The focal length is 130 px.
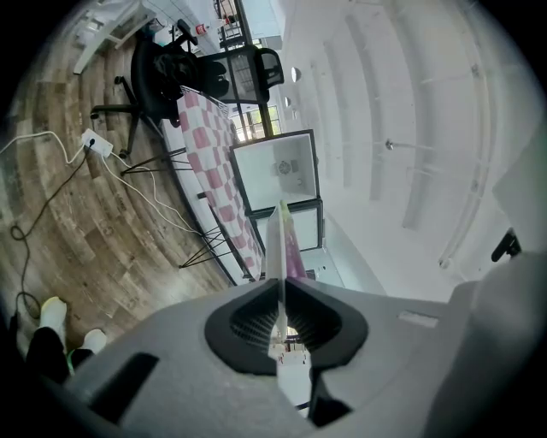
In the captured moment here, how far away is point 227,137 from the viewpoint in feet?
2.42

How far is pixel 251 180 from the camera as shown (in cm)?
97.3

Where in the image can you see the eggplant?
(296,253)

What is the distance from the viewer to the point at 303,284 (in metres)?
0.09

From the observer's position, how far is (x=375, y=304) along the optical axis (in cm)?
5.2

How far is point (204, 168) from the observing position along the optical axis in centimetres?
51.0

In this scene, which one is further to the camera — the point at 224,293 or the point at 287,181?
the point at 287,181

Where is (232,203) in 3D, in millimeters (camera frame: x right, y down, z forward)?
(-243, -81, 694)

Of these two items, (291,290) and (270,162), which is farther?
(270,162)

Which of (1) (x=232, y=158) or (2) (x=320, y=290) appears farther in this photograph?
(1) (x=232, y=158)

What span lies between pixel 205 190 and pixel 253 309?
2.017 ft

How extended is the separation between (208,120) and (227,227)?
56.6 cm

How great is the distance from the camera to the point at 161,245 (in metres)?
0.88

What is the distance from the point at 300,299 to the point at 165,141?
61.64 inches

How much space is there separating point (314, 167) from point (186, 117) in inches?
27.70

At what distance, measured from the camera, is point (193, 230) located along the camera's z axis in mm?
1296

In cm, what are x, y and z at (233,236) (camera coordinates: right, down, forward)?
(-24.2, 10.7, 70.5)

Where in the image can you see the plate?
(279, 235)

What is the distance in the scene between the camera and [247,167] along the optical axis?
922 millimetres
